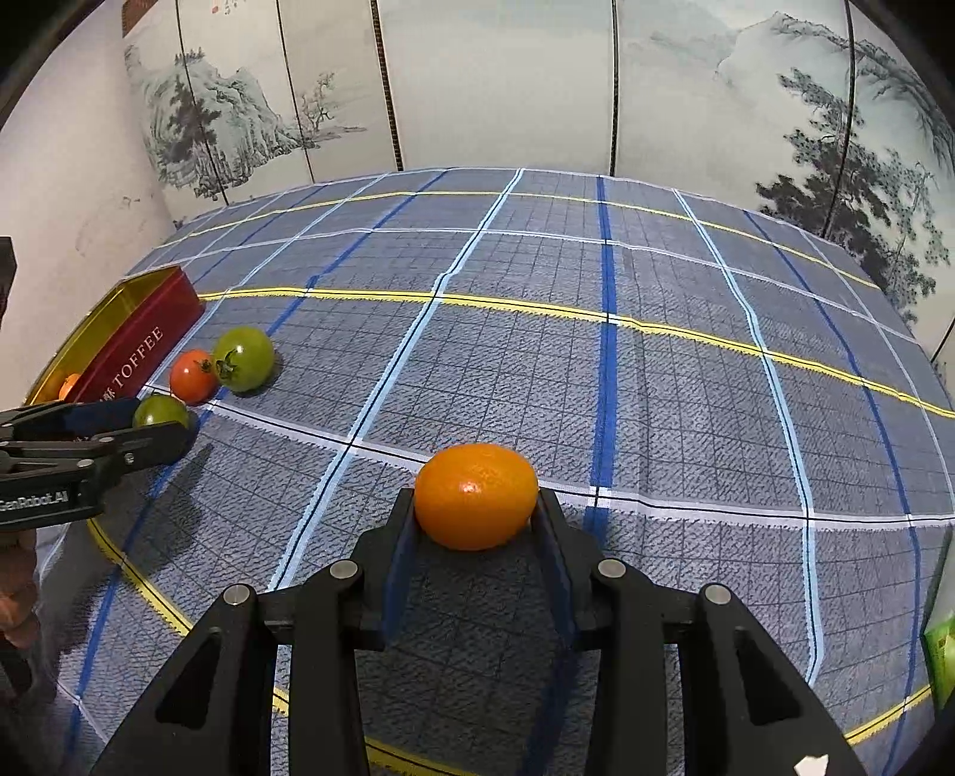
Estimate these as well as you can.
Q1. If the orange at 476,494 were turned to face the green tomato at 243,354, would it be facing to the right or left in the photo?
A1. left

Q2. Does nudging the orange at 476,494 toward the left edge of the picture mean closing in on the green tomato at 243,354 sideways?
A2. yes

Q3. Ranked by vertical place in the image, with rank 1 nearest the top edge, which of the green tomato at 243,354 or the orange at 476,494 has the higher-numbered rank?
A3. the orange

